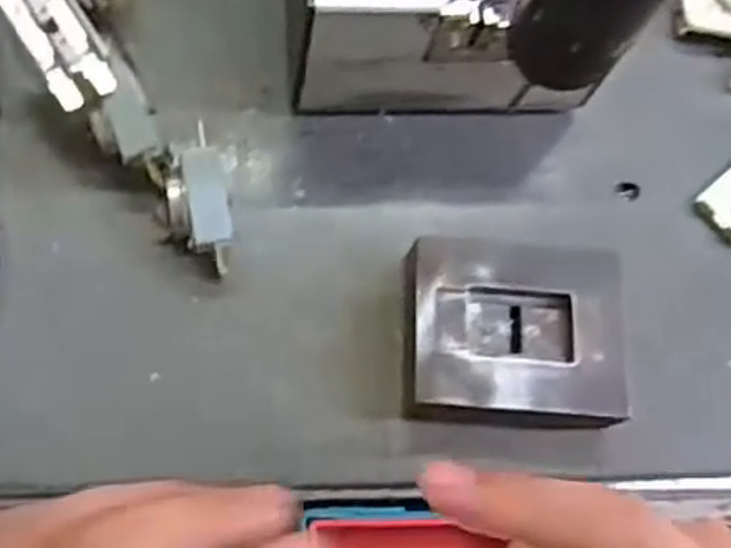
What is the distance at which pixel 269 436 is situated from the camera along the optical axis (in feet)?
1.167

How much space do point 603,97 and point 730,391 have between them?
0.134 metres

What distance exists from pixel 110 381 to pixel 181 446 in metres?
0.037

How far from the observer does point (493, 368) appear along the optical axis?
13.88 inches

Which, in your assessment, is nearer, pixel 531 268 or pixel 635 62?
pixel 531 268

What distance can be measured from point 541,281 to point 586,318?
21 mm

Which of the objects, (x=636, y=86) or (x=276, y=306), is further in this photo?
(x=636, y=86)

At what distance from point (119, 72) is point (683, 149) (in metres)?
0.243

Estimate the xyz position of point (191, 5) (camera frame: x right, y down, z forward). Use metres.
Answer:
(-0.078, -0.120, 0.409)

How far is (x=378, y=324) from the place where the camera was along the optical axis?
14.99 inches

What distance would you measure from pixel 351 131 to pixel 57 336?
150 mm

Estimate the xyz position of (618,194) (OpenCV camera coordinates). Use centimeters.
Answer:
(10.8, -3.4, 41.4)

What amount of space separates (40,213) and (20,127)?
4.2 centimetres

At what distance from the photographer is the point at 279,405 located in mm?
361

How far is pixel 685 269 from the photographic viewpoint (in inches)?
15.89

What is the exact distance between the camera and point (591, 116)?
0.418 metres

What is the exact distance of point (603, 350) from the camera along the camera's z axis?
1.184ft

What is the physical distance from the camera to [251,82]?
40.3 centimetres

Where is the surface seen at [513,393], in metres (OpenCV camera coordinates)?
(0.054, 0.044, 0.351)

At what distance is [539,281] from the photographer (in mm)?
368
